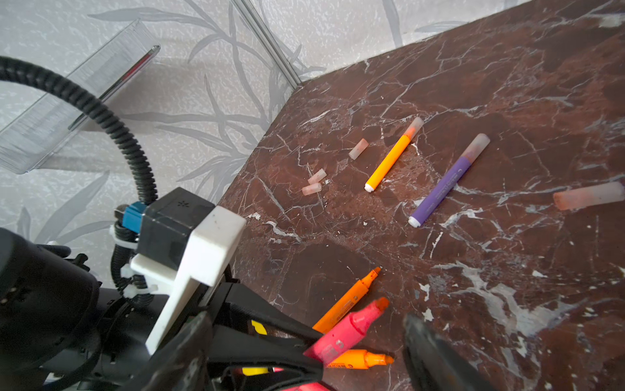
State whether the purple pen at [480, 141] appears to the left or right of the gripper in the photo. right
Based on the image, should the gripper go right or left to steer clear of the orange pen at [407, 137]? left
